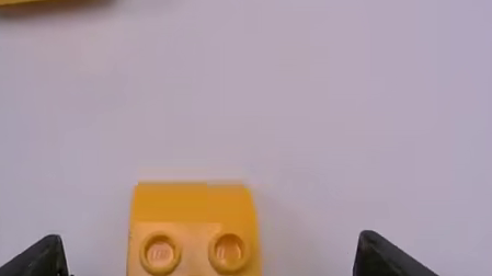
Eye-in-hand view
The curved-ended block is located 0.2 inches from the end effector's fingertips.
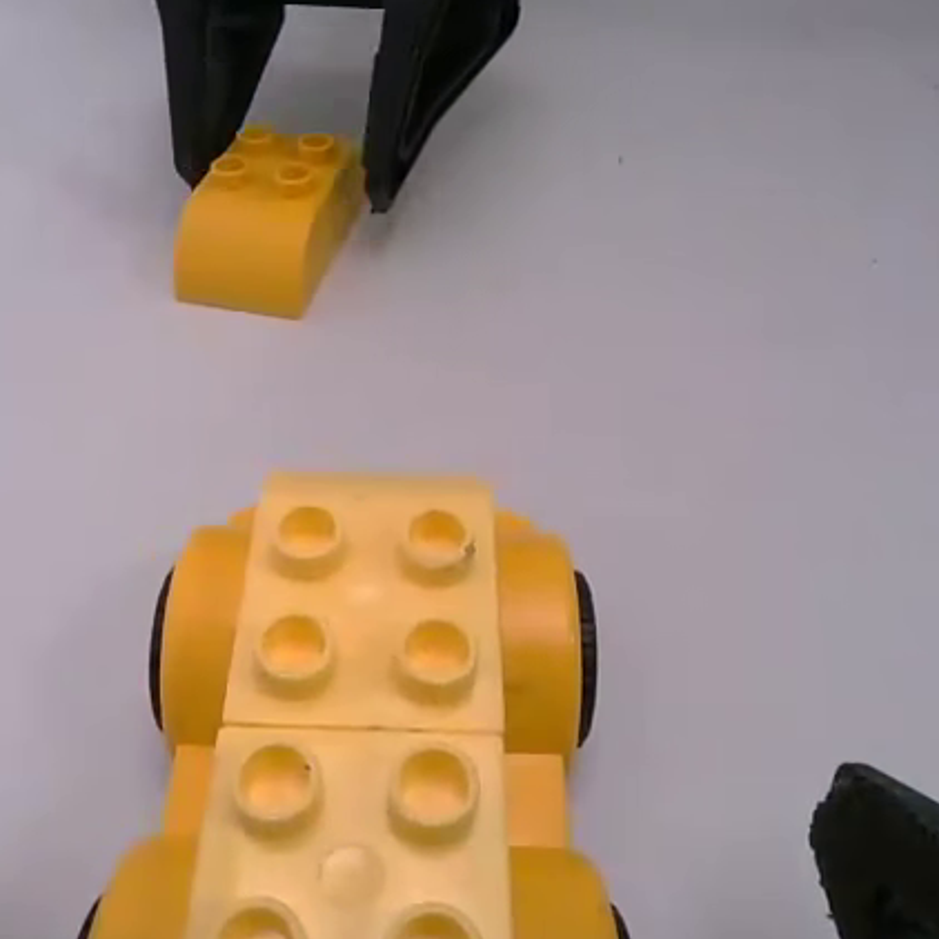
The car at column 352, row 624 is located 0.9 inches from the end effector's fingertips.
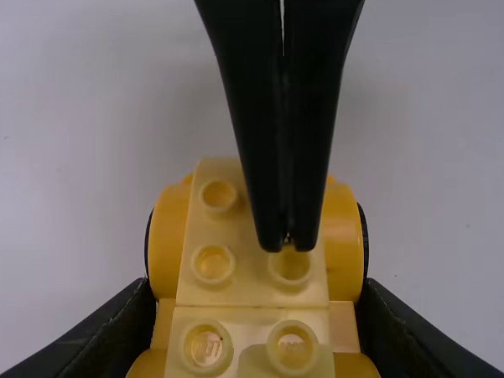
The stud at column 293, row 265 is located 1.3 inches from the end effector's fingertips.
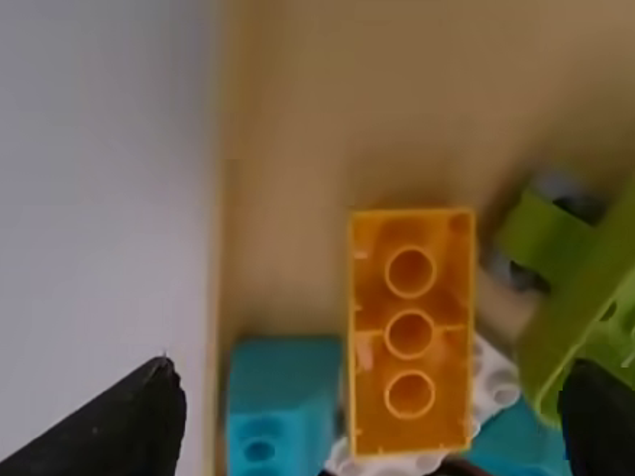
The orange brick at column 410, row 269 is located 2.2 inches from the end effector's fingertips.
